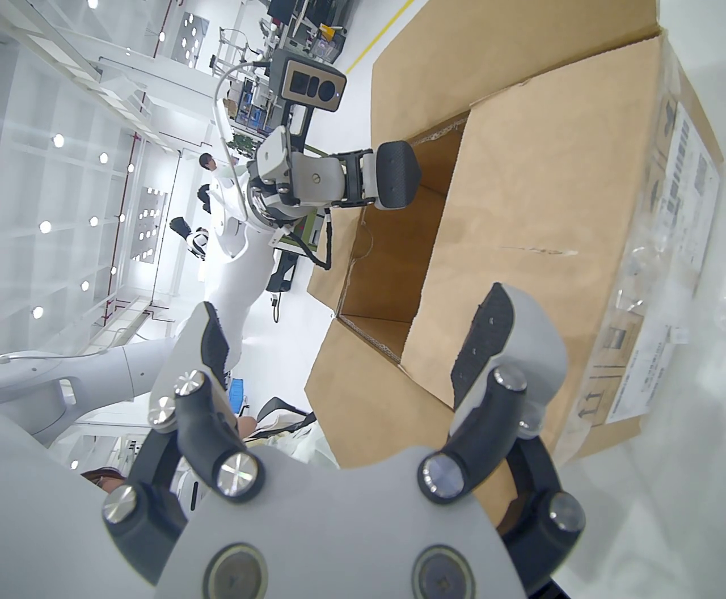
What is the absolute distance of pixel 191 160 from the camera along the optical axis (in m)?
6.082

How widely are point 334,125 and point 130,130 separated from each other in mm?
5930

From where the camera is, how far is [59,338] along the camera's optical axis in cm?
508.0

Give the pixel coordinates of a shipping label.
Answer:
(676, 237)

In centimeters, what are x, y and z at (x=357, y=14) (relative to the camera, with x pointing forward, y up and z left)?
(328.3, 357.2, -7.8)

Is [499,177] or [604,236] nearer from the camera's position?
[604,236]

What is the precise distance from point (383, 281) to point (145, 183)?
779.5 centimetres

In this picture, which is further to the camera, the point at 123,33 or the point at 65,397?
the point at 123,33

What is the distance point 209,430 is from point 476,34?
30.8 cm

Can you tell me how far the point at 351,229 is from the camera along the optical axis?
40.1 cm

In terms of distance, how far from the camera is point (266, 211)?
0.901ft

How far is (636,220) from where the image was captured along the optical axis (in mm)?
116

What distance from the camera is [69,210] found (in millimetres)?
4972

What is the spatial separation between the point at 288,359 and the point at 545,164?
3.071m

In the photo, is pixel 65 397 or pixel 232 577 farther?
pixel 65 397

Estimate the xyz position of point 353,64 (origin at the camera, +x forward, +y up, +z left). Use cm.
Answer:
(303.6, 262.4, -1.8)

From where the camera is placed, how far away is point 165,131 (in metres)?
6.023

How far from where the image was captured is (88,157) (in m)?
5.097
